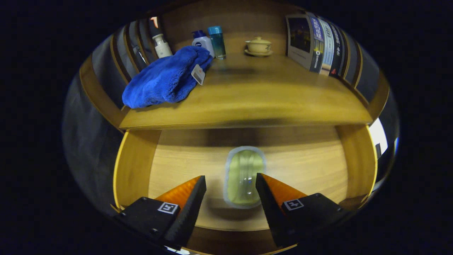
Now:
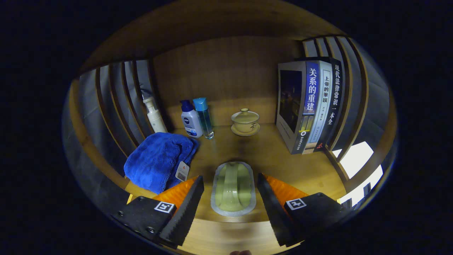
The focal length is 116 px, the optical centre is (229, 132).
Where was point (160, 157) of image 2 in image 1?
[175, 57]
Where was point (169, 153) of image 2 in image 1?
[185, 55]
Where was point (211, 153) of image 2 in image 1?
[227, 67]
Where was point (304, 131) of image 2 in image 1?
[318, 51]
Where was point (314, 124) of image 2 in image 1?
[325, 49]
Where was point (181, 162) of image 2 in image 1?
[197, 65]
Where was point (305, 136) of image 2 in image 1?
[320, 56]
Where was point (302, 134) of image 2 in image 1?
[317, 53]
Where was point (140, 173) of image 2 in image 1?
[143, 85]
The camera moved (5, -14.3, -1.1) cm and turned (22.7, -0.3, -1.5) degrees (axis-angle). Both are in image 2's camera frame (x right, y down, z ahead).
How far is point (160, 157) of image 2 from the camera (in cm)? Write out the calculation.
In image 1: (175, 57)
Lens distortion: too large to triangulate
Depth ≈ 20.4 cm
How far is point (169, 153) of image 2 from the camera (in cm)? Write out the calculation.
In image 1: (185, 55)
Lens distortion: too large to triangulate
Depth ≈ 21.5 cm
